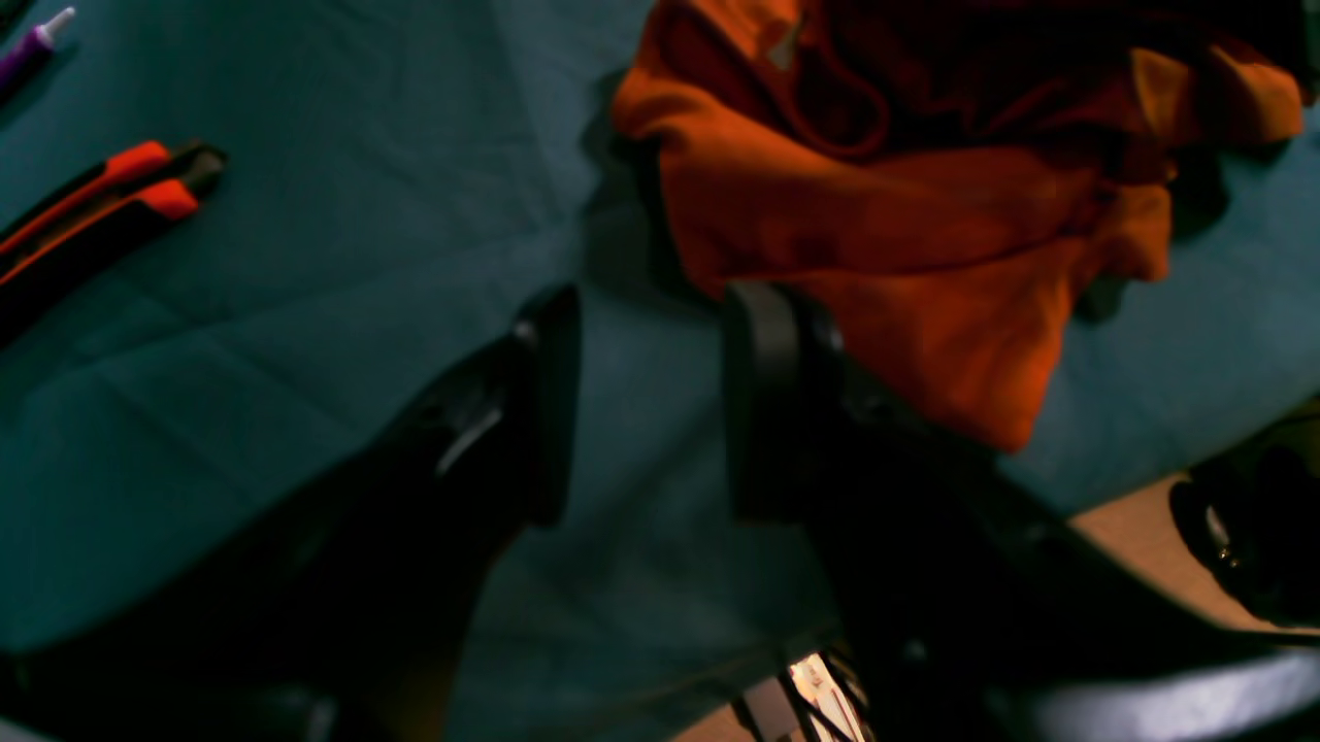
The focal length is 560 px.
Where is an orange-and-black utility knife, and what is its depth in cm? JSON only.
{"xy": [135, 194], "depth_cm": 20.5}
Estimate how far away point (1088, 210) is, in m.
0.212
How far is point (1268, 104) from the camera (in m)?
0.210
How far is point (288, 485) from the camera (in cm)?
19.6
